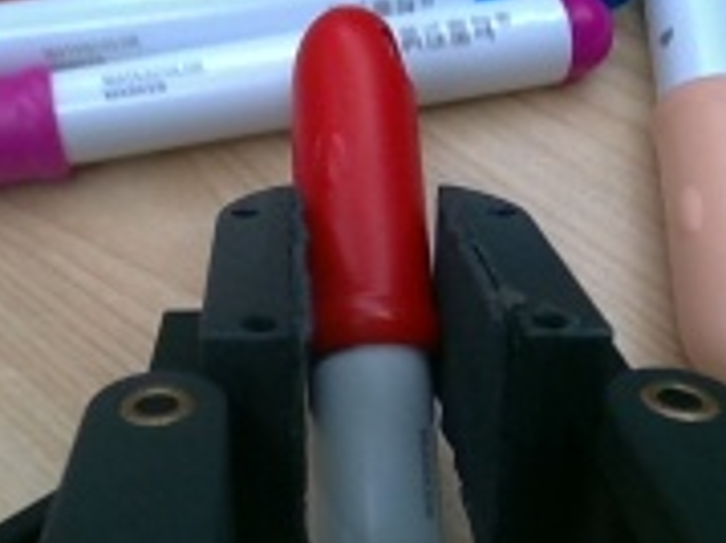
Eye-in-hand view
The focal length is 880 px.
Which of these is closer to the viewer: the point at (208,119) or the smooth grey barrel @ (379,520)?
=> the smooth grey barrel @ (379,520)
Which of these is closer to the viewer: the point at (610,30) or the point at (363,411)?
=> the point at (363,411)
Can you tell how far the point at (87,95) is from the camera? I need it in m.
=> roughly 0.129 meters
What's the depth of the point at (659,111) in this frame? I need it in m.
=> roughly 0.139 meters
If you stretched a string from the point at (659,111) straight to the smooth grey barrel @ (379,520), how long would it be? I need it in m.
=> roughly 0.086 meters
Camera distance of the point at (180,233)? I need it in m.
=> roughly 0.135 meters
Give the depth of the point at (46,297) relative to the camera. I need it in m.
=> roughly 0.128 meters
